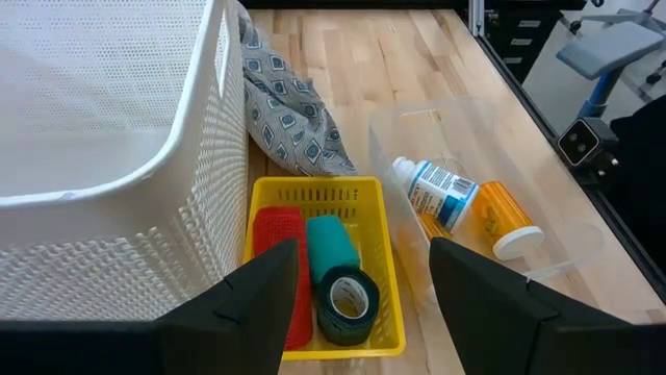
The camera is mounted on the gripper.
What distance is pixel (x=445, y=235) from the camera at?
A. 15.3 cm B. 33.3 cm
B
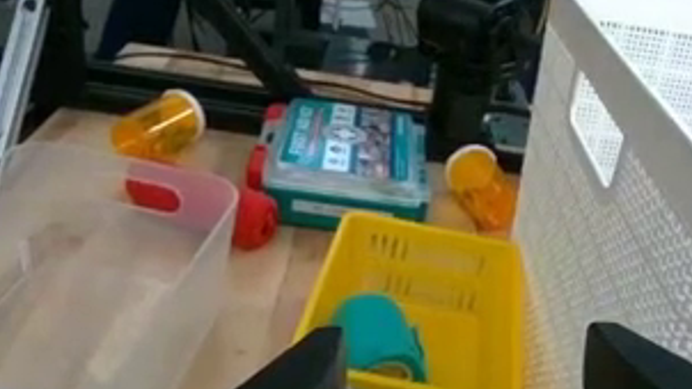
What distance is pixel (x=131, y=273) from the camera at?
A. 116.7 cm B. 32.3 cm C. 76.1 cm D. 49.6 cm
D
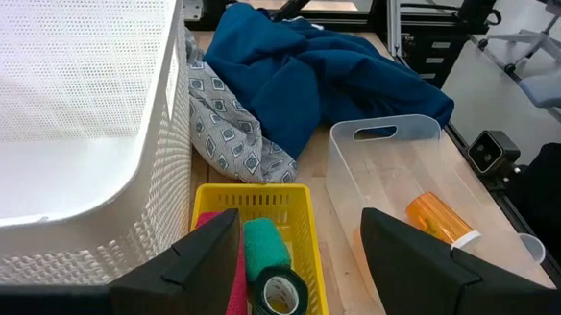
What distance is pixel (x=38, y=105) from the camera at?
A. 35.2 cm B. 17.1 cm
A
